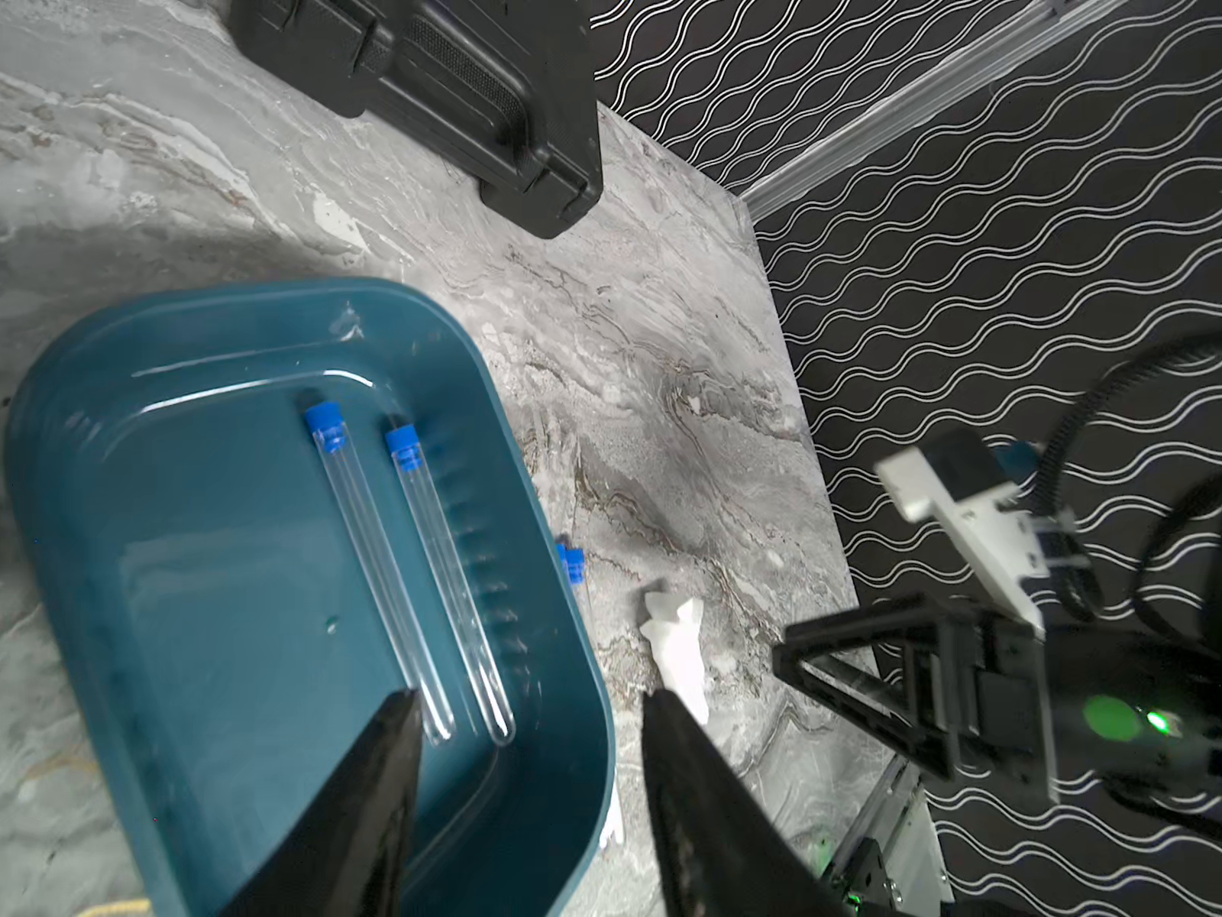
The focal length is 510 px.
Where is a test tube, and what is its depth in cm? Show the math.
Position in the image: (327, 422)
Edges: (319, 404), (443, 741)
Span in the image = √((443 - 319)² + (741 - 404)²) = 359 px
Physical span ≈ 16.1 cm
Depth = focal length · physical span / span in the image = 510 · 16.1 / 359 = 22.9 cm
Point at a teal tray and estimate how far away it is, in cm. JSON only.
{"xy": [220, 632], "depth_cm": 19.8}
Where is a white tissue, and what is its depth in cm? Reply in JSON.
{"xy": [673, 628], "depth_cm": 35.8}
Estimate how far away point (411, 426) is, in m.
0.264
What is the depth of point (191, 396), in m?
0.210
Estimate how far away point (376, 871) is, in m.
0.075
